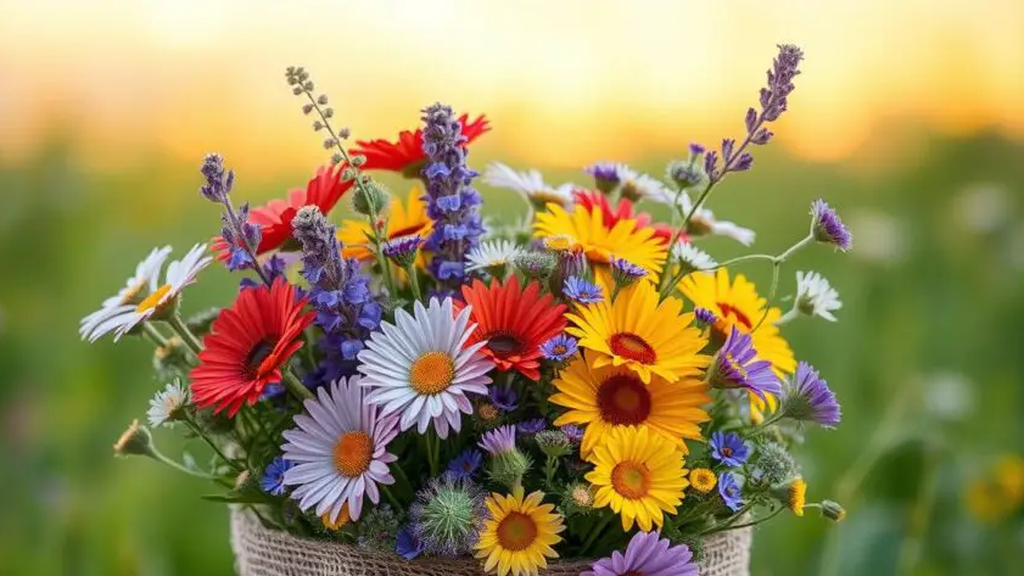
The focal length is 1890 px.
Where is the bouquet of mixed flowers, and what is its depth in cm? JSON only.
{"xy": [493, 364], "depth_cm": 73.8}
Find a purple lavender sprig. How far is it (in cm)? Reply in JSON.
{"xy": [448, 195], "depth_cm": 79.2}
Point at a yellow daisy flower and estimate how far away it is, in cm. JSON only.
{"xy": [627, 403], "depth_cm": 76.4}
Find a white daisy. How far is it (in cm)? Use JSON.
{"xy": [426, 367], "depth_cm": 74.8}
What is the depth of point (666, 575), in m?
0.75
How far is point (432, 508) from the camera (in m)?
0.75
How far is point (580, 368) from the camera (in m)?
0.76
